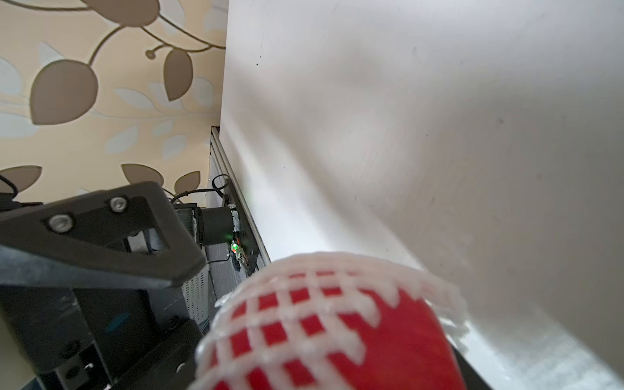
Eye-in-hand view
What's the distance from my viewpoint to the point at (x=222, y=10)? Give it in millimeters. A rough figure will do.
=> 543
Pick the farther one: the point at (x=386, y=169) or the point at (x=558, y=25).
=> point at (x=386, y=169)
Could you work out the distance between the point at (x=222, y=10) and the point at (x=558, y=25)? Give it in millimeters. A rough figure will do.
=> 638
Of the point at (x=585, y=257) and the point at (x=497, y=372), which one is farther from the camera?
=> point at (x=497, y=372)
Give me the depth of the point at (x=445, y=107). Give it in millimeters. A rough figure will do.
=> 121
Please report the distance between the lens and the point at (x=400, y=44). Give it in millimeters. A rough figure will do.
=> 140
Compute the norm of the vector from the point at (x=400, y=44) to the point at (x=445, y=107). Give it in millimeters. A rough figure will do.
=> 49
